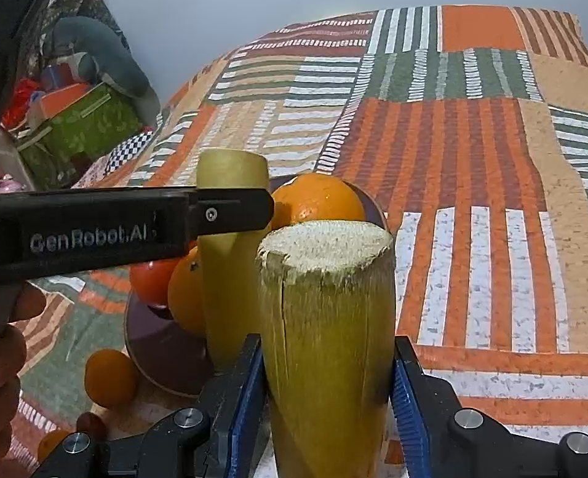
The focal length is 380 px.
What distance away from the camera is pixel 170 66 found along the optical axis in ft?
4.700

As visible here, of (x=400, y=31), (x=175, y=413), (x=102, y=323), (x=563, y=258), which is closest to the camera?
(x=175, y=413)

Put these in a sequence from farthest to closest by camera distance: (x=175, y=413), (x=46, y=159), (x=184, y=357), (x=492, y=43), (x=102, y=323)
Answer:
(x=46, y=159)
(x=492, y=43)
(x=102, y=323)
(x=184, y=357)
(x=175, y=413)

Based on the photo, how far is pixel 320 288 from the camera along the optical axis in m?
0.082

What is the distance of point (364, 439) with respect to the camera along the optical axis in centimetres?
9.7

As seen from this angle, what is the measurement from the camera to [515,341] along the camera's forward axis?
0.157 meters

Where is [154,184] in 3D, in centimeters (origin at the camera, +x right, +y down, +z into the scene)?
(-15.4, -6.0, 39.5)

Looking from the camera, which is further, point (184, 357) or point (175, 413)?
point (184, 357)

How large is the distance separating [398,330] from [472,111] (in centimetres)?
26.1

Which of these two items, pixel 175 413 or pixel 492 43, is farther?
pixel 492 43

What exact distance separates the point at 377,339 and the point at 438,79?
1.276 ft

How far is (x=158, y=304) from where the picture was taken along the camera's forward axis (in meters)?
0.247

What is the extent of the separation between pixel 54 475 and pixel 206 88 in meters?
0.523

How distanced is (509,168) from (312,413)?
249mm

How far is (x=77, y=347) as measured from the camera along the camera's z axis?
0.866 ft

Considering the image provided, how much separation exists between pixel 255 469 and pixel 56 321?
0.863ft

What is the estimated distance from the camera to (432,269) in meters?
0.208

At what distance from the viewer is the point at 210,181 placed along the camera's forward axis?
17.7 cm

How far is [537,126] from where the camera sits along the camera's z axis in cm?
29.3

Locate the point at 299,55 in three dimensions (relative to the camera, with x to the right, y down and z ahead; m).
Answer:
(0.004, -0.257, 0.489)

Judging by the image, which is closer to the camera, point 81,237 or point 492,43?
point 81,237

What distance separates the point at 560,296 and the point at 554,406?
6.2 cm

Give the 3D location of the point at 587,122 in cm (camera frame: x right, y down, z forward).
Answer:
(29.1, -12.3, 28.5)
